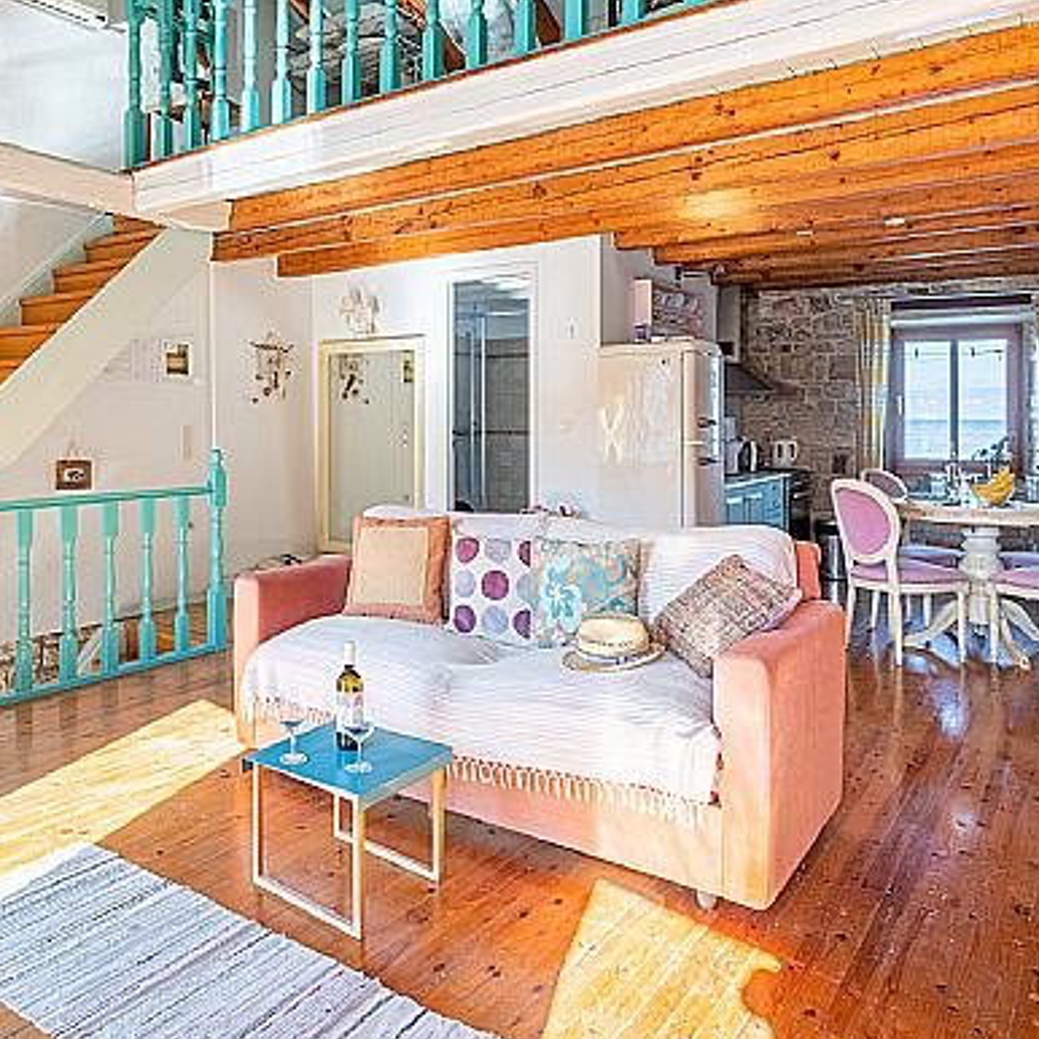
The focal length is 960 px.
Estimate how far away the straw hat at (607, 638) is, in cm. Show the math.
Edge pixels: (564, 654), (662, 646)
Actual size ≈ 30.6 cm
Size in the image = √((662 − 564)² + (654 − 646)²) = 98 px
Distance from the camera = focal length × actual size / size in the image = 960 × 30.6 / 98 = 299.8 cm
